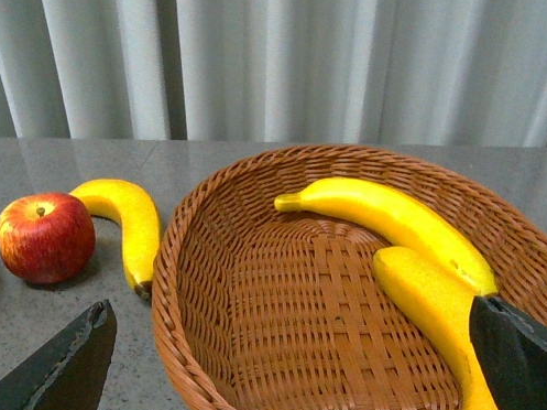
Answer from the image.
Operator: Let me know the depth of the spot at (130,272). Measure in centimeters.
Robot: About 32.1 cm
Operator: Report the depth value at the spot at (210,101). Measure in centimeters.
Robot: About 62.9 cm
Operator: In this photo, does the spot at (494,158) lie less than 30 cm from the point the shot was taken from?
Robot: No
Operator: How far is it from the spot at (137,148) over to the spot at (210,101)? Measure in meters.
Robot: About 0.124 m
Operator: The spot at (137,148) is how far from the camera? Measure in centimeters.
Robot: About 60.3 cm
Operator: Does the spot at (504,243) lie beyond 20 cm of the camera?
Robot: Yes
